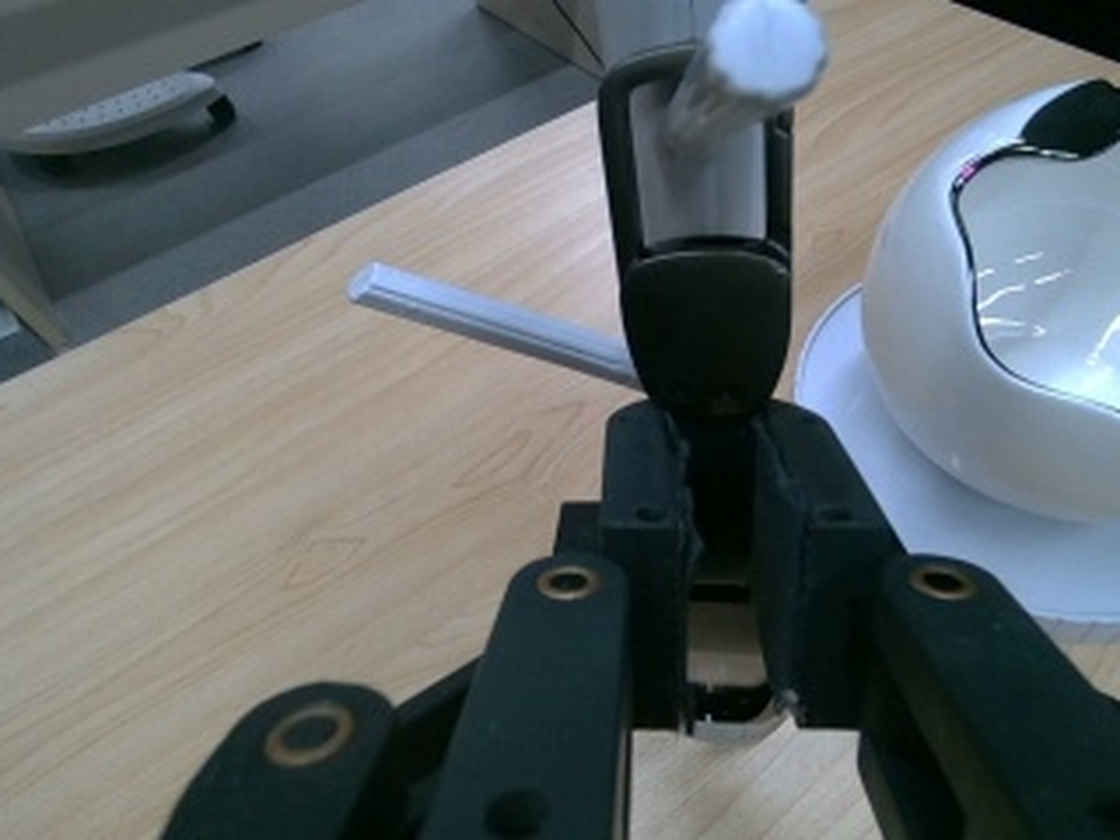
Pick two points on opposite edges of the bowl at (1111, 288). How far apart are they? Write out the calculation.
Real size ≈ 12.0 cm
Opposite edges: (1109, 85), (1109, 519)
Size in pixels = 519 - 85 = 434 px
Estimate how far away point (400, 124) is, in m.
1.589
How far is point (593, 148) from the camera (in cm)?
42.5
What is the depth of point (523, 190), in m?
0.406
